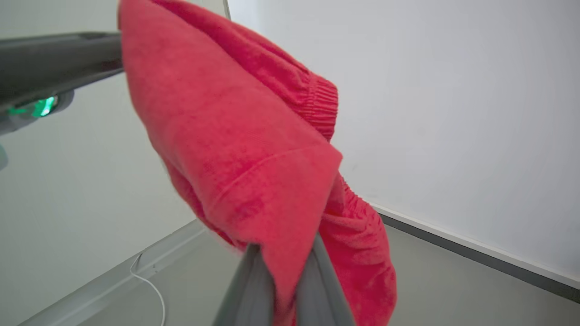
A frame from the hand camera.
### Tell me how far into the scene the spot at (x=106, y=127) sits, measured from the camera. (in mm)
Approximately 527mm.

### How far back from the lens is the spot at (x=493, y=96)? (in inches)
About 15.1in from the camera.

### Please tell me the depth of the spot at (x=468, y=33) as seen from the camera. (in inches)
Maybe 14.6in.

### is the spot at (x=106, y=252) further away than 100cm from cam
no

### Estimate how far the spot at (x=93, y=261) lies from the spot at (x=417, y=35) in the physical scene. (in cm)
92.7cm or so.

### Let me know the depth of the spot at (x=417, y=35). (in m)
Roughly 0.427m.

